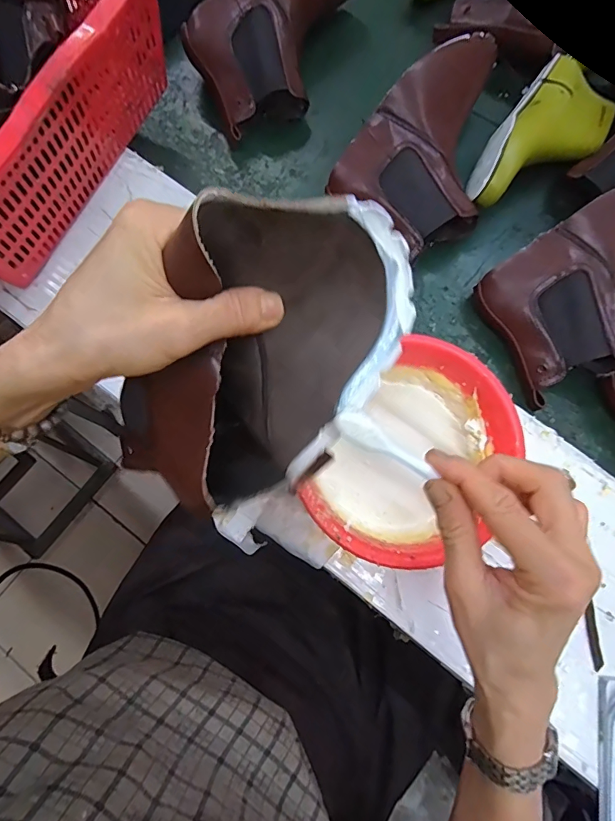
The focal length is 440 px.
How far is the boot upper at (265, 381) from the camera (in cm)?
23.1
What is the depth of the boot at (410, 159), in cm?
49.0
